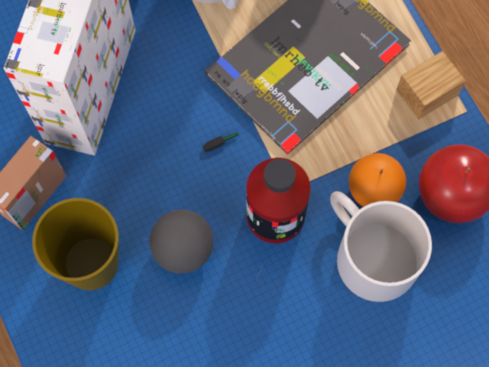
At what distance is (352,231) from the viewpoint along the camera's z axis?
39.94 inches

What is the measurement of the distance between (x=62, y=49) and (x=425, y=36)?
44.1 cm

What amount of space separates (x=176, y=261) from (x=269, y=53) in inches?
10.84

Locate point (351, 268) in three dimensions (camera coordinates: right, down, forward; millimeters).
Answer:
(107, 85, 945)

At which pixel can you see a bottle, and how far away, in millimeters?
(276, 199), 920 millimeters

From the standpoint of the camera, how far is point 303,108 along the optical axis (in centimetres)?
106.2

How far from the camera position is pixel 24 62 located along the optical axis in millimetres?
880

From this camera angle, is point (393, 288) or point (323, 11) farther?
point (323, 11)

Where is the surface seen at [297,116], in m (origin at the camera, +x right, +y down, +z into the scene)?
(0.059, -0.074, 1.059)

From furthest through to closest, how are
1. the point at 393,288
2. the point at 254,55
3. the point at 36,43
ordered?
the point at 254,55 > the point at 393,288 > the point at 36,43

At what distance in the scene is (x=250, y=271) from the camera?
39.93 inches

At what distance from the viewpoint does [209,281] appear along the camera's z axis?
1011 millimetres

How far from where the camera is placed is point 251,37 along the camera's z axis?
109.0 centimetres

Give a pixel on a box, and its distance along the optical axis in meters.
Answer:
[70, 66], 0.885 meters

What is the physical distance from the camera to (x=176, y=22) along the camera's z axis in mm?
1110

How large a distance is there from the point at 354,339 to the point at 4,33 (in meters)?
0.531

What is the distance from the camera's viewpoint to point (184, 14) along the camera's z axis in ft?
3.653

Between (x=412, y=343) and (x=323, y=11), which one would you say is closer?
(x=412, y=343)

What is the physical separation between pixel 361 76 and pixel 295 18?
0.338 ft
